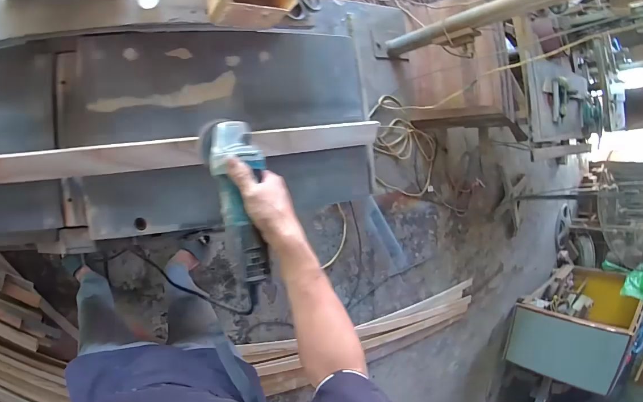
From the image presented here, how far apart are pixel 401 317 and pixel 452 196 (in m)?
0.779

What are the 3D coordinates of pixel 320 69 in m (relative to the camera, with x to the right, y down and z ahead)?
(0.003, -0.275, 0.700)

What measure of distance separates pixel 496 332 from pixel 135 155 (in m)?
3.066

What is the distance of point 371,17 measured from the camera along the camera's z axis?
171.8 centimetres

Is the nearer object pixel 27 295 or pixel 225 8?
pixel 225 8

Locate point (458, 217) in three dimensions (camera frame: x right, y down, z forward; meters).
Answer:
(0.887, 0.133, 2.144)

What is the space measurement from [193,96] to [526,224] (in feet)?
9.839

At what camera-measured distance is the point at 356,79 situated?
29.28 inches

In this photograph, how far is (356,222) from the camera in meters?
1.728

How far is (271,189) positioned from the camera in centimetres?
47.5

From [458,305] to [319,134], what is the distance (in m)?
1.979

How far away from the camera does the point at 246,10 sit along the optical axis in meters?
0.463

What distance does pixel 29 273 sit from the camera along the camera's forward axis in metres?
1.074

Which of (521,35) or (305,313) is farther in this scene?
(521,35)

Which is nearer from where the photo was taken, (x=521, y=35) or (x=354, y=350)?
(x=354, y=350)

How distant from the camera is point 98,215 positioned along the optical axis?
50.8cm

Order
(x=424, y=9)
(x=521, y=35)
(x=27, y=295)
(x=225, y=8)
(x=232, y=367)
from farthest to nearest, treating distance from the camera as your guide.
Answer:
(x=424, y=9) > (x=521, y=35) > (x=27, y=295) > (x=232, y=367) > (x=225, y=8)

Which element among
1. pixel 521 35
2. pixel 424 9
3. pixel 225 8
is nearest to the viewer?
pixel 225 8

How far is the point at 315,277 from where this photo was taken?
1.546 ft

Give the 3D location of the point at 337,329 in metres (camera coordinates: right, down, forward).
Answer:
(0.026, 0.172, 0.446)

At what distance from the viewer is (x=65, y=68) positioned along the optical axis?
0.442 meters

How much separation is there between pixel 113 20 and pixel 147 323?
1.203 metres

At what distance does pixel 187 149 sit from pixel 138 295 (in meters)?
0.981
